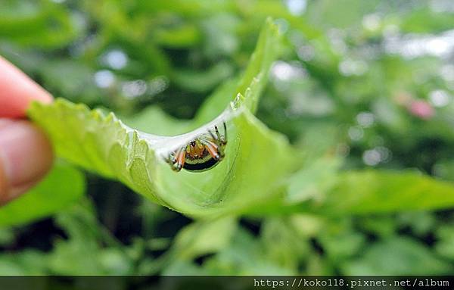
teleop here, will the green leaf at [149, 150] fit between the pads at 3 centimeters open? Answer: no
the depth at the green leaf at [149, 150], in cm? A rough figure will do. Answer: 16
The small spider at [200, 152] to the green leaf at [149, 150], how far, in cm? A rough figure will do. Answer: 1
